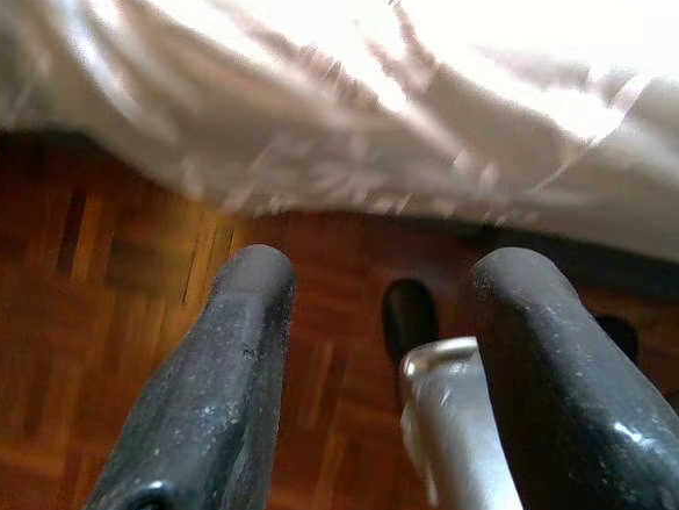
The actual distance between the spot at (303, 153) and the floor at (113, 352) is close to 59 cm.
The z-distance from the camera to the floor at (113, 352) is 71 cm.
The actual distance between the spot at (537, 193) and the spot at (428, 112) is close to 7 cm.
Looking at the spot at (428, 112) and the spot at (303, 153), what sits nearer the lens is the spot at (428, 112).
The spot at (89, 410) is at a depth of 72 cm.
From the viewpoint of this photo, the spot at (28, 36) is 24 cm away.
